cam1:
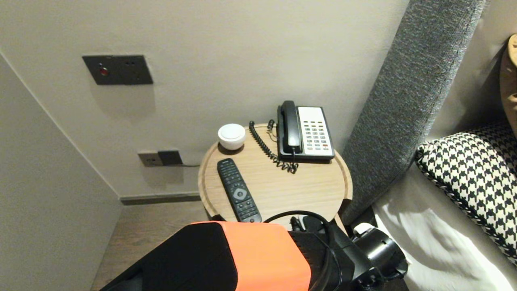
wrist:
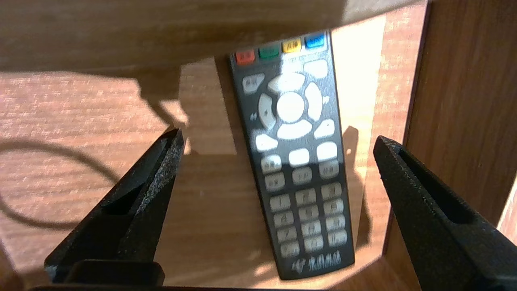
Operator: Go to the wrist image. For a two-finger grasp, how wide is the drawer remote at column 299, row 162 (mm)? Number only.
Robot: 52
